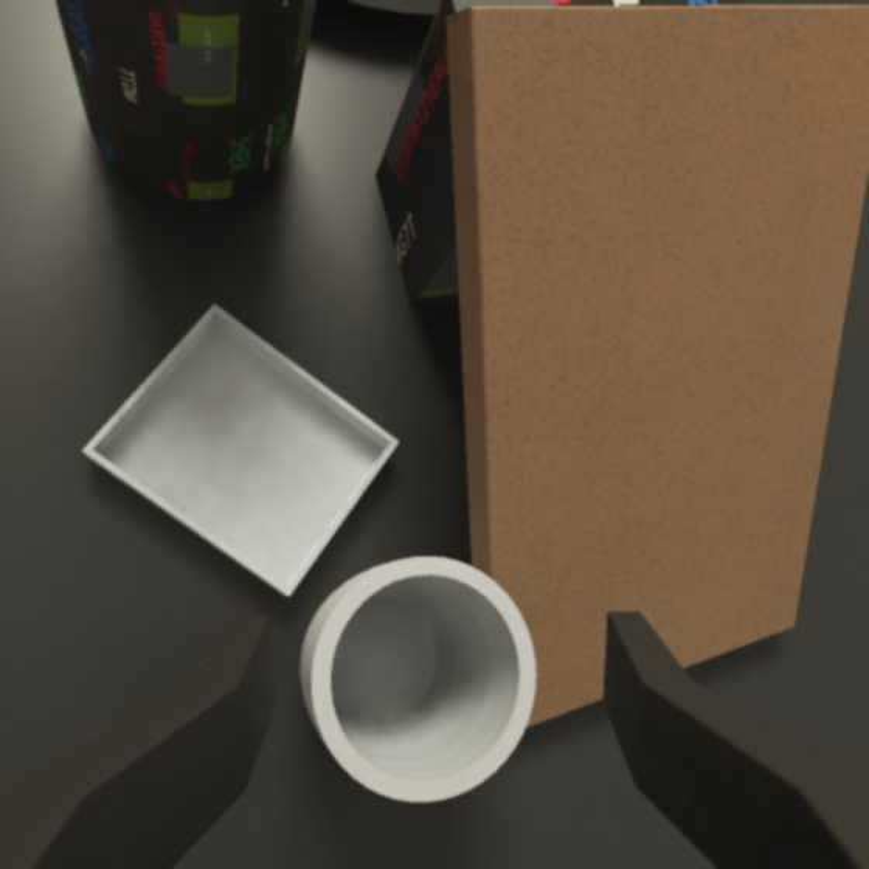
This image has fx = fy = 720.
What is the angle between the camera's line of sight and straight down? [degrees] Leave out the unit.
21
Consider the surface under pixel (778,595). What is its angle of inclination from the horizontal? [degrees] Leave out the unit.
33
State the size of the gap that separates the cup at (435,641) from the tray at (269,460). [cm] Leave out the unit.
1
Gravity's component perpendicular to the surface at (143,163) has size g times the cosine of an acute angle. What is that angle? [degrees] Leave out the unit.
90
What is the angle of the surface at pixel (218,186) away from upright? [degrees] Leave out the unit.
0
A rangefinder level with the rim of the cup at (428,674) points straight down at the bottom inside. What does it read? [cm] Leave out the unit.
5
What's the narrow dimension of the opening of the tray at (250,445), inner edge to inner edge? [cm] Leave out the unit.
5
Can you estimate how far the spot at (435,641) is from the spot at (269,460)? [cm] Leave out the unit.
8
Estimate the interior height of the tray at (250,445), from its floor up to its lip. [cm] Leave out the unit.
1
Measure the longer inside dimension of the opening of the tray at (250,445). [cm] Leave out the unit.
7
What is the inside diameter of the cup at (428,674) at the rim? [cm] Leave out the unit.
5
